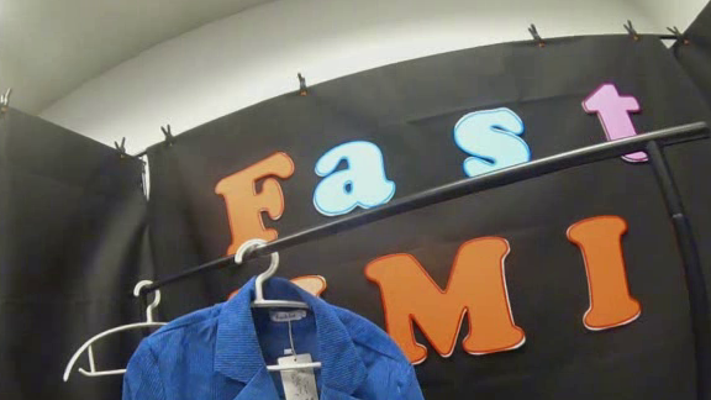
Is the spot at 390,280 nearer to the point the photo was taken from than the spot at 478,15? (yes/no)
yes

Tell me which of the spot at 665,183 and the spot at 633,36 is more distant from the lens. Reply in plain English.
The spot at 633,36 is more distant.

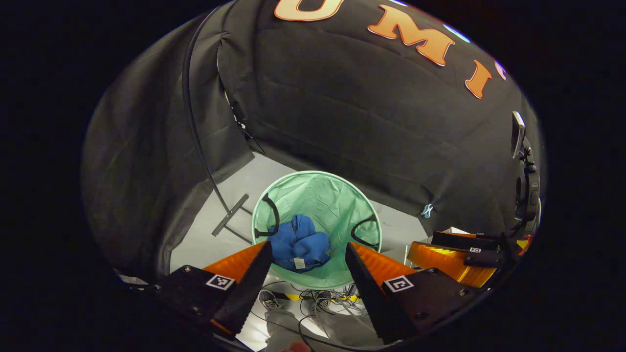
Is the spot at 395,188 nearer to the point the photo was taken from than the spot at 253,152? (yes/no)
yes

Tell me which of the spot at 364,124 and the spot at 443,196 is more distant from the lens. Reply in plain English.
The spot at 443,196 is more distant.

